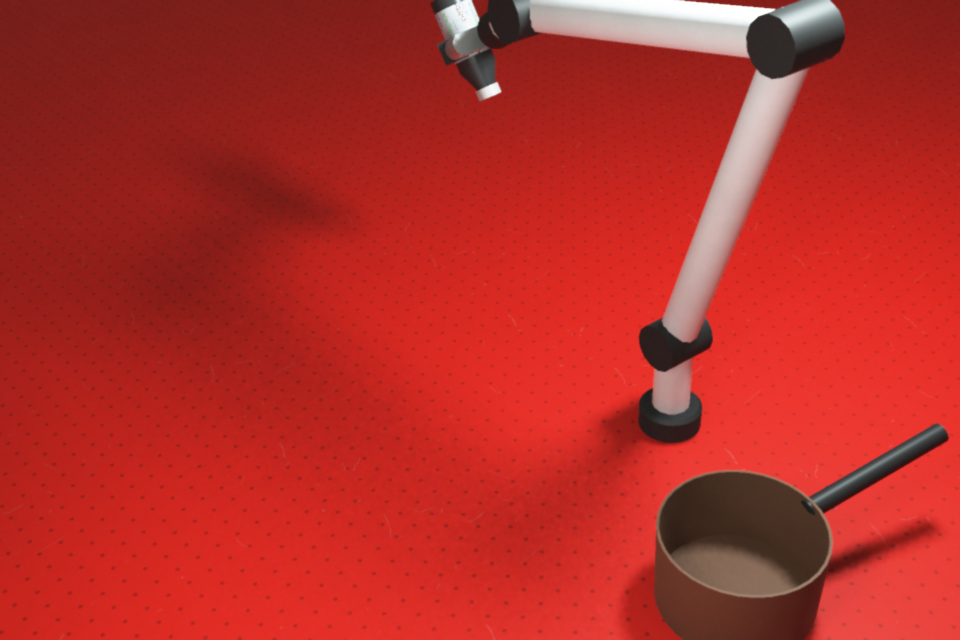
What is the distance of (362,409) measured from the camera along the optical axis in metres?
1.460

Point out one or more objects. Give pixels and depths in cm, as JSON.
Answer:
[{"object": "pot", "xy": [755, 548], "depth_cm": 124.4}]

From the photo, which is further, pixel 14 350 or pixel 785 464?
pixel 14 350

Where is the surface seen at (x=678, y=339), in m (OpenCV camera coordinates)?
(0.222, 0.022, 1.305)

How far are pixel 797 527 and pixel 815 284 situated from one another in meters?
0.531

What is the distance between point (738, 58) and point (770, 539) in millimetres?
1280

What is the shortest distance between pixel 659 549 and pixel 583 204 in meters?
0.813

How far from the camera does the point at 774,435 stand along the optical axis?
1.392m

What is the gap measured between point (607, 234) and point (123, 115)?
3.211 ft

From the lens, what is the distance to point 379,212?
1848mm

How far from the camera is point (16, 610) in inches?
48.02

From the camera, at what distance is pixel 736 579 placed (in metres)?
1.210

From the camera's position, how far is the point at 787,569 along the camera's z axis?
1.218 metres

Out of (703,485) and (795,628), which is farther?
(703,485)

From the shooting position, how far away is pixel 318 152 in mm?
2020

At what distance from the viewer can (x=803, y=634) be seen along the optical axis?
1.143m

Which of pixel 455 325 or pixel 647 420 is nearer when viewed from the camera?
pixel 647 420

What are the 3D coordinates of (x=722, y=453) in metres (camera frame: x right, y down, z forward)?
(0.285, 0.157, 1.370)
